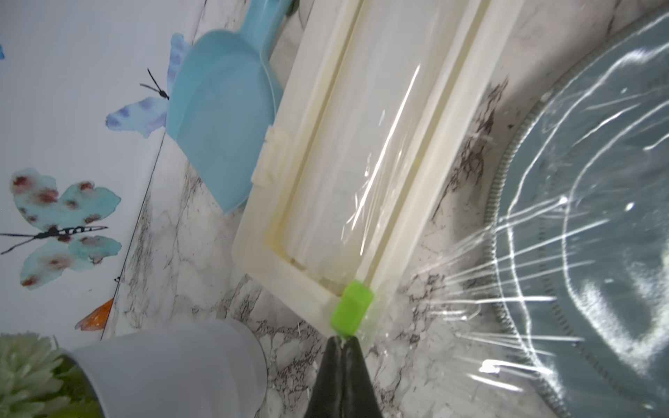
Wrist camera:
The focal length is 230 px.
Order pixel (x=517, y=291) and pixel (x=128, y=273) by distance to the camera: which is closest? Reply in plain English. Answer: Pixel (x=517, y=291) is in front.
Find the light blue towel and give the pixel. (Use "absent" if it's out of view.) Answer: absent
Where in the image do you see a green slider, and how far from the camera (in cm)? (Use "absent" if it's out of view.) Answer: (x=352, y=307), 9.0 cm
